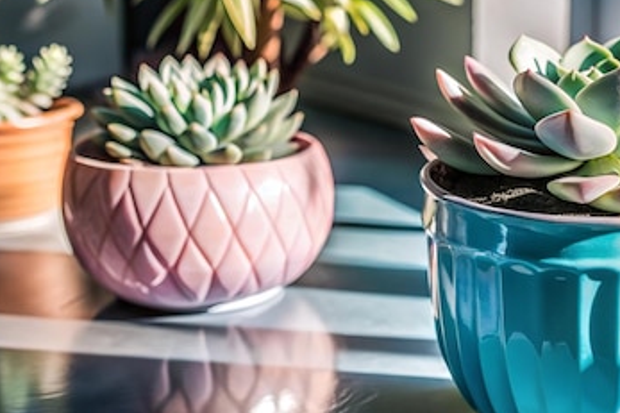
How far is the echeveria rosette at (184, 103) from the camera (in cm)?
87.9
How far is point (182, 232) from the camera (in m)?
0.88
